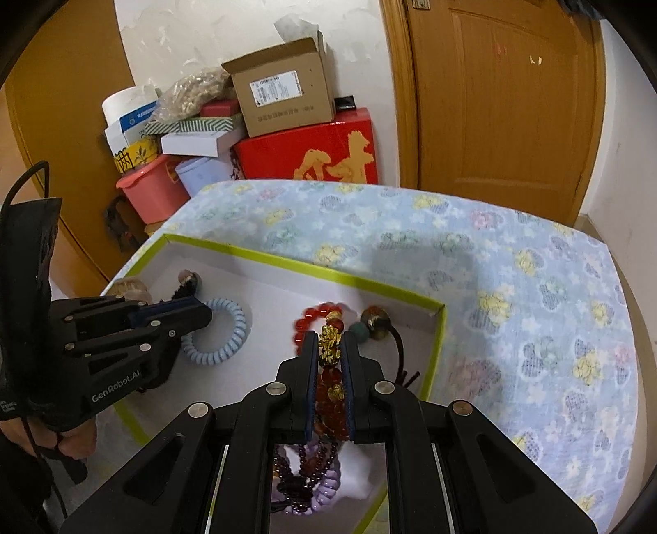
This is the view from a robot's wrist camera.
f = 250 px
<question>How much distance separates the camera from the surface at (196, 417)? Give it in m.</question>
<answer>From where the picture was taken, the surface at (196, 417) is about 0.060 metres away.</answer>
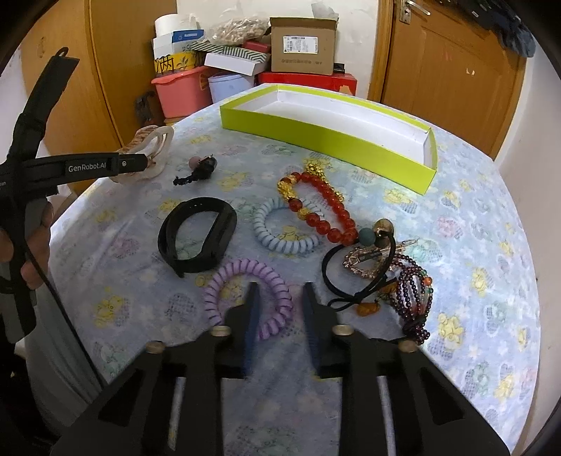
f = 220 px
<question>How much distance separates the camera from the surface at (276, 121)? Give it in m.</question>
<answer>From where the picture was taken, the surface at (276, 121) is about 0.217 metres away.</answer>
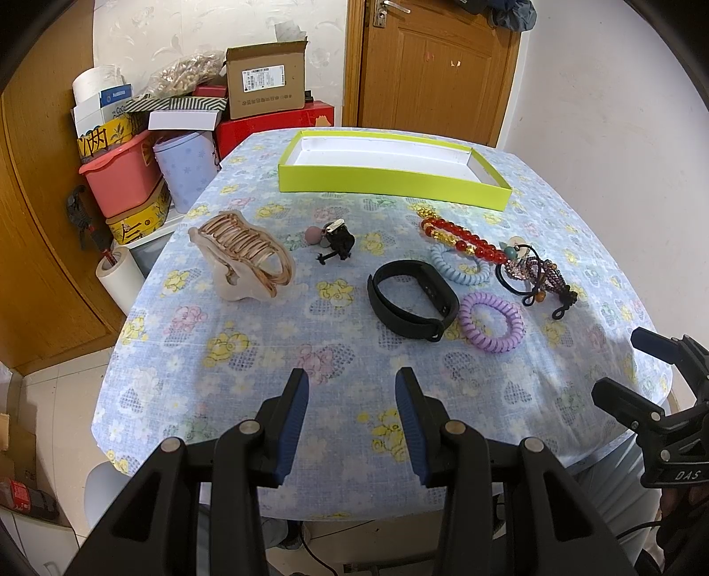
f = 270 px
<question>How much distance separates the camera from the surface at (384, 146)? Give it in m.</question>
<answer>From where the picture was taken, the surface at (384, 146) is about 0.366 metres away.</answer>
